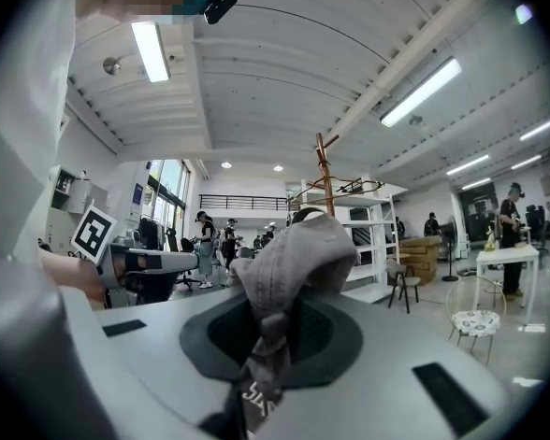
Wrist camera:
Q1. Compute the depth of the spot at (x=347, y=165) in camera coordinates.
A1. About 277 centimeters.

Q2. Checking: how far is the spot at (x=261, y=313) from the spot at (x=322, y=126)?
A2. Approximately 248 centimeters.

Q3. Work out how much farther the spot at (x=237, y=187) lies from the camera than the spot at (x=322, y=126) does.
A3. My estimate is 457 centimeters.

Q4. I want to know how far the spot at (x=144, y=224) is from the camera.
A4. About 267 centimeters.

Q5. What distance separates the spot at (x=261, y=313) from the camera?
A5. 8 centimeters or so.

